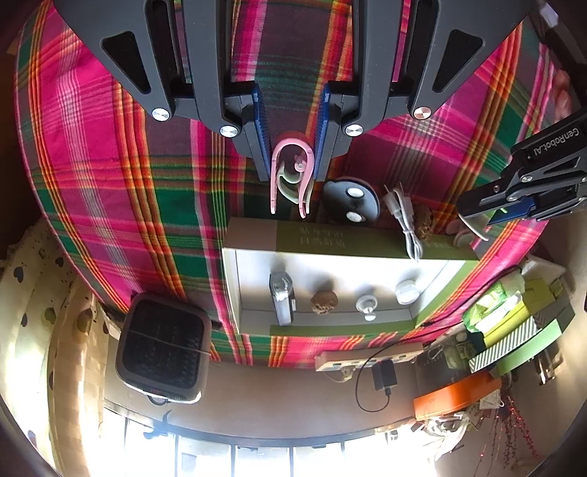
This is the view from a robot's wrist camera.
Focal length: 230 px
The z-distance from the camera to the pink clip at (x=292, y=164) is 113 mm.
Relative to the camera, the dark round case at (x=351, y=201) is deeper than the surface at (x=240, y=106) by 77 mm.
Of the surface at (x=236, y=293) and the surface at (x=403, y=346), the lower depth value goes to the surface at (x=236, y=293).
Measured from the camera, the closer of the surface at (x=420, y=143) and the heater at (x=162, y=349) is the surface at (x=420, y=143).
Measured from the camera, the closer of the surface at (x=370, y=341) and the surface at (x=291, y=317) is the surface at (x=291, y=317).
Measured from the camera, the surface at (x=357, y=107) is 69 mm away.
